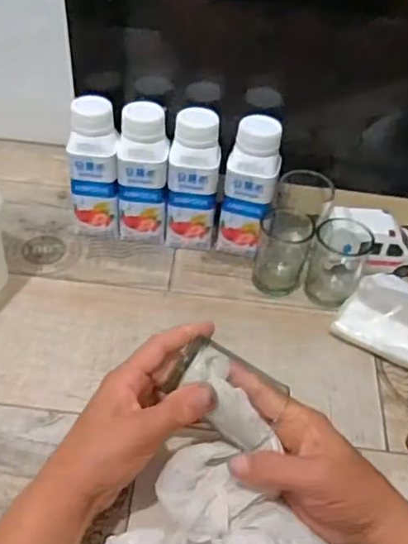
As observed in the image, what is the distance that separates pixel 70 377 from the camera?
1.581 feet

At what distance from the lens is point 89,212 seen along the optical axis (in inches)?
23.07

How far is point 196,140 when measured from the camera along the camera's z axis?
0.538 m

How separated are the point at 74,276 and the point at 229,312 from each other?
16.2 cm

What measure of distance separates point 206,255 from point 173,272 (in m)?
0.046

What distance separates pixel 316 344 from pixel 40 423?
10.27 inches

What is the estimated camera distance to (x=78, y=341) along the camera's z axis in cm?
51.0

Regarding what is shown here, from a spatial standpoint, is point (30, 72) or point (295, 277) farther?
point (30, 72)

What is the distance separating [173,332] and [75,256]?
0.772 ft

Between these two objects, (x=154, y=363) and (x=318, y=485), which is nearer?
(x=318, y=485)

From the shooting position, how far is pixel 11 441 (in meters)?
0.431

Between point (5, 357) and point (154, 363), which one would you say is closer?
point (154, 363)

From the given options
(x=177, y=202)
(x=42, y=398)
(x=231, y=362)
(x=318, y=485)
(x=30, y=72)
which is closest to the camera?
(x=318, y=485)

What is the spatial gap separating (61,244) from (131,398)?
0.944 ft

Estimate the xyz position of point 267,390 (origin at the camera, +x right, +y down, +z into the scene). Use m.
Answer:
(0.041, 0.079, 0.365)

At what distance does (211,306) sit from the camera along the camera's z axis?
543mm

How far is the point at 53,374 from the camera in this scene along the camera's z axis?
48.3 centimetres

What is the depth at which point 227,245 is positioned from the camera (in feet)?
1.960

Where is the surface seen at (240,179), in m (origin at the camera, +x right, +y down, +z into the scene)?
(0.034, -0.084, 0.545)

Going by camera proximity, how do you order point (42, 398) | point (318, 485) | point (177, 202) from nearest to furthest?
point (318, 485) < point (42, 398) < point (177, 202)

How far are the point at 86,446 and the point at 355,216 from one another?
1.215ft

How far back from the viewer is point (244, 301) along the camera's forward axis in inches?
21.91

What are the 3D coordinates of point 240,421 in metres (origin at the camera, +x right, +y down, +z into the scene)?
(0.024, 0.097, 0.356)
